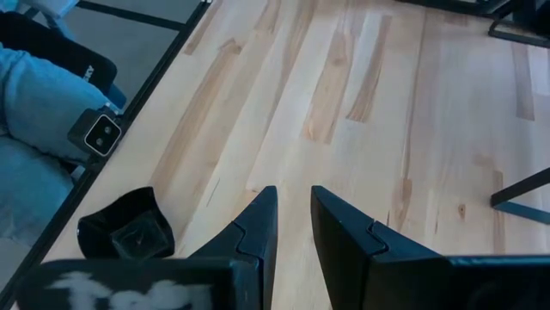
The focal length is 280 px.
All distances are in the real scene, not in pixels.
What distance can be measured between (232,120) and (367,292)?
1.150ft

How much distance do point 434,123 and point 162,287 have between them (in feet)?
1.40

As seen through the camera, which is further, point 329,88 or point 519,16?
point 519,16

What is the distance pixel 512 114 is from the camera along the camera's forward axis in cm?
39.3

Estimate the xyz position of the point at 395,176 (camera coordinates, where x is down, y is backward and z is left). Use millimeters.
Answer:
(30, -352, -154)

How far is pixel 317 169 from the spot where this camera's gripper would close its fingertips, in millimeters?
253

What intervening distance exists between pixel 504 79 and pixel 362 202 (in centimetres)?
31.0

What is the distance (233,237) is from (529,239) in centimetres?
39.9

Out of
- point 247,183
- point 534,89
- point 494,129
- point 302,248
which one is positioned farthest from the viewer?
point 534,89

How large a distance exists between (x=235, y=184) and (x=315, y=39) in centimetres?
28.1

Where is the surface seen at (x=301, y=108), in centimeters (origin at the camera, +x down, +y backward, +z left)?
(-6.4, -40.1, -3.9)

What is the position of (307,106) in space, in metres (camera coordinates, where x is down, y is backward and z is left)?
(-0.067, -0.403, -0.048)

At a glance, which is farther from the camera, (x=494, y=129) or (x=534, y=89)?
(x=534, y=89)

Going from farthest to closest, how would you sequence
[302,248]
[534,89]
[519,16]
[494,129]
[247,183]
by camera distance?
[519,16] → [534,89] → [494,129] → [247,183] → [302,248]

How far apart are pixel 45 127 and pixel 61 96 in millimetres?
71

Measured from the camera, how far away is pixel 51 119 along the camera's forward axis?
1.881 feet

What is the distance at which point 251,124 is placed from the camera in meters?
0.39

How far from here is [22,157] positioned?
0.59 meters

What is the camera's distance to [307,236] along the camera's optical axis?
1.053ft

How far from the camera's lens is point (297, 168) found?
1.179 feet

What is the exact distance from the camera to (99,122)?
33.6cm

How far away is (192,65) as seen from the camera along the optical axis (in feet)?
1.44

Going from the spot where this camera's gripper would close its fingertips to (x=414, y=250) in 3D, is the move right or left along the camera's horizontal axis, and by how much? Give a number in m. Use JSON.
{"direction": "right", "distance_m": 0.020}

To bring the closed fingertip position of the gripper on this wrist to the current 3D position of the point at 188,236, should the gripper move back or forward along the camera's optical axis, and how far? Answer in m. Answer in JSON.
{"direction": "forward", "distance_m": 0.213}

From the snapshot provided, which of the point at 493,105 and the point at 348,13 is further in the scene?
the point at 348,13

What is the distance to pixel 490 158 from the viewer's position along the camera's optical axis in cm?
36.2

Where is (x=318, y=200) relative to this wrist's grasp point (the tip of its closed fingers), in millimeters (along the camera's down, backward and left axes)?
(-3, 17, -4)
